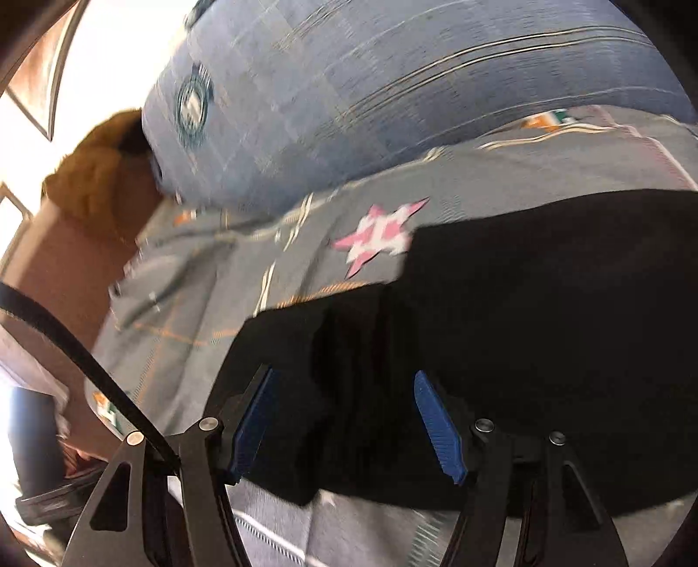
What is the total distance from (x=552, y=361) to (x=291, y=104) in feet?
1.378

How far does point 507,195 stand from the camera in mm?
163

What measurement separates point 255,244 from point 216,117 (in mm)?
257

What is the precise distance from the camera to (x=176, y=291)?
400 millimetres

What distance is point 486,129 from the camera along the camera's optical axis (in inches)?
10.26

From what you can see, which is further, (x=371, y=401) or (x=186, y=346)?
(x=186, y=346)

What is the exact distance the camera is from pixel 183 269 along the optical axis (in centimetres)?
40.6

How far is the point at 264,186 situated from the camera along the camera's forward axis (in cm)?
43.4

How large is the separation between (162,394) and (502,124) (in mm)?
612

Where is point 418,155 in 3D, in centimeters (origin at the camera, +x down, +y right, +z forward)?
(-18.3, 9.3, 29.9)

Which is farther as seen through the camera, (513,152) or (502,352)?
(513,152)

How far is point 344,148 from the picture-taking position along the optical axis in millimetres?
345

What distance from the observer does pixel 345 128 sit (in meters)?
0.320

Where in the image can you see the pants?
(545,327)

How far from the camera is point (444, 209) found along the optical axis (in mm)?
204

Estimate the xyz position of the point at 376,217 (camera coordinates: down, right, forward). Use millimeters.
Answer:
(-81, 31, 259)

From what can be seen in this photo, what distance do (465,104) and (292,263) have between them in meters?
0.299

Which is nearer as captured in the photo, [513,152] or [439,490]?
[439,490]
